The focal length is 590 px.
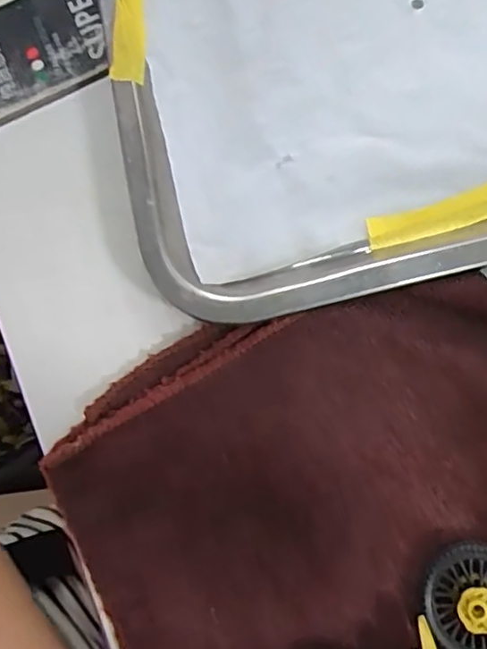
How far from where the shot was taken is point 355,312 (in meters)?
0.23

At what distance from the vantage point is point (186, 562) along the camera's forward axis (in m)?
0.24

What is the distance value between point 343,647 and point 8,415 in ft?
2.65

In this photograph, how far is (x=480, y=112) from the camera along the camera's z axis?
24.3 cm

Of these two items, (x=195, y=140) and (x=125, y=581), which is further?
(x=195, y=140)

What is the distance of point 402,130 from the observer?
0.809ft

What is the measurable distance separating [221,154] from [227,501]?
0.14 meters

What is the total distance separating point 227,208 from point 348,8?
11.1 cm

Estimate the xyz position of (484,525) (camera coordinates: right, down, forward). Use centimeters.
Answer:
(9.0, 7.4, 21.3)

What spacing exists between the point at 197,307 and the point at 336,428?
7.3cm

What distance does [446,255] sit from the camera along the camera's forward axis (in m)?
0.22

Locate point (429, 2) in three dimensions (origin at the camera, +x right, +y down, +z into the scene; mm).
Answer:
(88, -152, 261)

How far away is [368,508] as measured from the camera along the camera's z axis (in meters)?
0.23

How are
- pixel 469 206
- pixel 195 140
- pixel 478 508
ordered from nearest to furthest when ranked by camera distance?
pixel 478 508, pixel 469 206, pixel 195 140

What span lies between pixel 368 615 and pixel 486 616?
0.141 feet

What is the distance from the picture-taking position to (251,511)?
234mm

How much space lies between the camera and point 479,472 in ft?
0.71

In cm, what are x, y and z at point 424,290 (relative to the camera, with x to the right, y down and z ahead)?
(7.1, -1.4, 22.2)

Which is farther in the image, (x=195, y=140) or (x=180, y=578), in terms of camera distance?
(x=195, y=140)

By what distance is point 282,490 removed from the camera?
0.23 m

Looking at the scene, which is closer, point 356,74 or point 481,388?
point 481,388

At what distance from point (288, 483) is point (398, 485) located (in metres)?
0.04

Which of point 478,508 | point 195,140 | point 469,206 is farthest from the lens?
point 195,140
